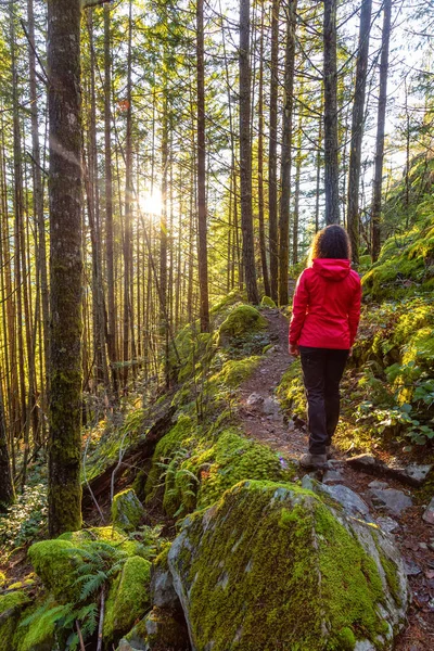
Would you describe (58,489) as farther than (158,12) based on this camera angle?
No

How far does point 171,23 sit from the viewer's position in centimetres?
841

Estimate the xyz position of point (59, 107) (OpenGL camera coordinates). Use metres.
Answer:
(-1.42, 1.96, -3.24)

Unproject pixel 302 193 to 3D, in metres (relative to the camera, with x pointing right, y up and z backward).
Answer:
(5.30, 8.20, -22.36)

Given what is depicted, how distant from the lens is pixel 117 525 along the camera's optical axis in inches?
143

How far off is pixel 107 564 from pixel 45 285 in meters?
6.96

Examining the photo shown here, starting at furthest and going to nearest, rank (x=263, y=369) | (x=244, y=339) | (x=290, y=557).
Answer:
(x=244, y=339) → (x=263, y=369) → (x=290, y=557)

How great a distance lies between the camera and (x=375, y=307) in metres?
5.88

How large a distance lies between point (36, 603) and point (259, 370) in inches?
171

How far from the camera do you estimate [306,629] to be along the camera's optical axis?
139 cm

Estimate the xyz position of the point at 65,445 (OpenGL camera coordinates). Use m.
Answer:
(-1.48, -1.17, -3.50)

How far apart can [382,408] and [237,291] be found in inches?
454

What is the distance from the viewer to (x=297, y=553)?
1.62 metres

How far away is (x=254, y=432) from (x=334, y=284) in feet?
6.32

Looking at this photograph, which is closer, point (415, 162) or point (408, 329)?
point (408, 329)

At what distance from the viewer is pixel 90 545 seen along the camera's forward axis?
278cm

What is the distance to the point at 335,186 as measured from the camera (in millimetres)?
5738

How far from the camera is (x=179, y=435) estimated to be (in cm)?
500

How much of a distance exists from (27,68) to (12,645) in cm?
1187

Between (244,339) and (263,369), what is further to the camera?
(244,339)

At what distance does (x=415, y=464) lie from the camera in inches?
116

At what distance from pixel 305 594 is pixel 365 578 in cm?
36

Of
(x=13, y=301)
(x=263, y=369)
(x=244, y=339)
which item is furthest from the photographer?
(x=13, y=301)
